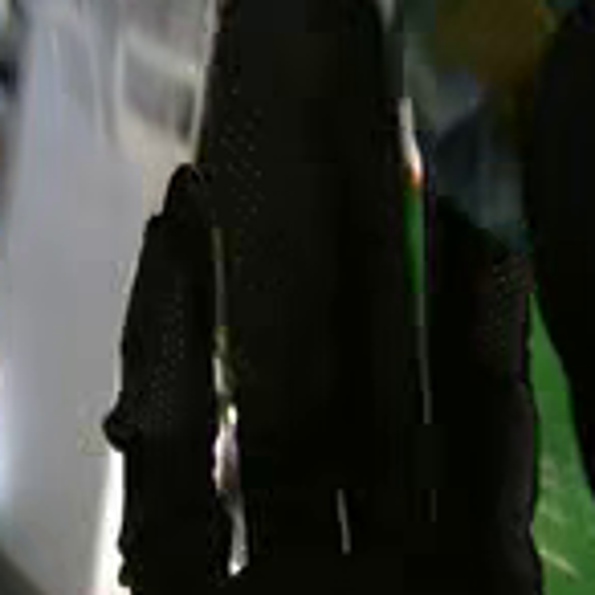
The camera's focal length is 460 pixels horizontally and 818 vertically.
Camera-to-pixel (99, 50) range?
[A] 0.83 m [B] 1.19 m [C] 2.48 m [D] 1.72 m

C

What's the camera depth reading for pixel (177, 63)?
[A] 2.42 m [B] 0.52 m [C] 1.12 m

A

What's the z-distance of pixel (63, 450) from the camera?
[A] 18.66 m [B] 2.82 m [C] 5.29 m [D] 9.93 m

B

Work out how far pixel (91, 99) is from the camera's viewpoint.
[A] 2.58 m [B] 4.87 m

A

